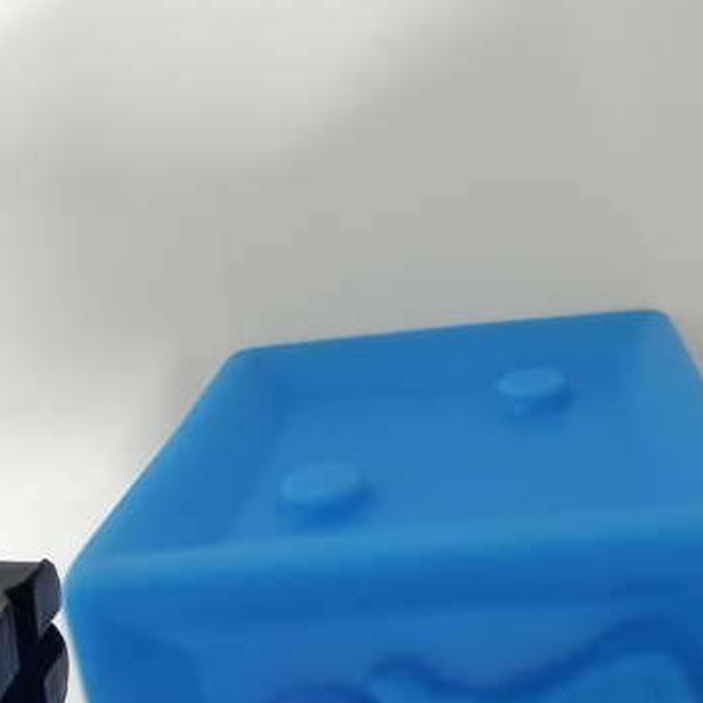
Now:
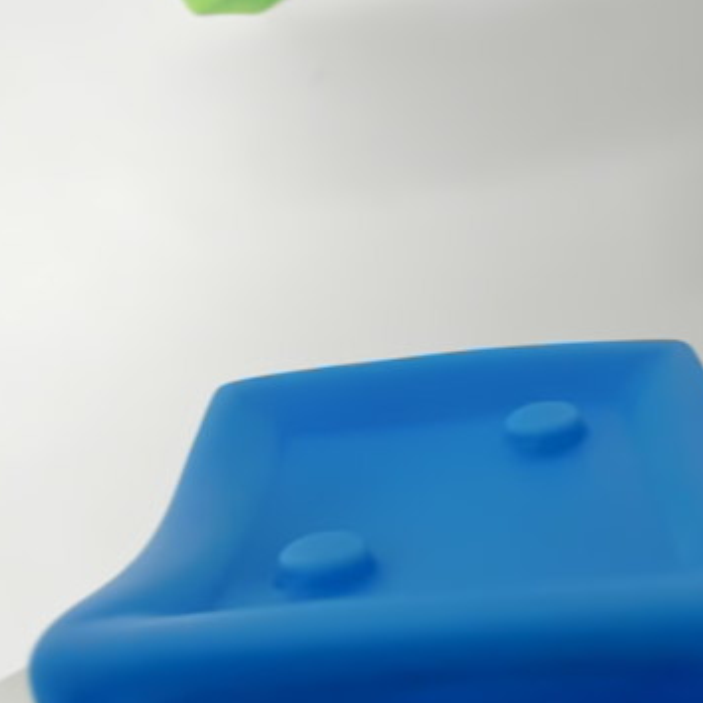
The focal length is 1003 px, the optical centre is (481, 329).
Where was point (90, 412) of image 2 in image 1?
out of view
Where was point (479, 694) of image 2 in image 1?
moved
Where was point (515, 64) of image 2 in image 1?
out of view
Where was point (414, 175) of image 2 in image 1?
out of view
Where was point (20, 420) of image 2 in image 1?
out of view
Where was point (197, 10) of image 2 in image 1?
out of view
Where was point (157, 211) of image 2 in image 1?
out of view
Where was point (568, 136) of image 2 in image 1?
out of view
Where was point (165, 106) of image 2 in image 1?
out of view
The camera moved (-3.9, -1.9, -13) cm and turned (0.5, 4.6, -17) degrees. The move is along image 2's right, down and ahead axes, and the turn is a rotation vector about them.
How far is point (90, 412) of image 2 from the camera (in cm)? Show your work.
Same point in image 1: out of view, so can't triangulate
Depth by eye ≈ 25.2 cm
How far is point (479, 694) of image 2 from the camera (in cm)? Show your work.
Same point in image 1: it moved, so can't triangulate
Depth by eye ≈ 7.2 cm
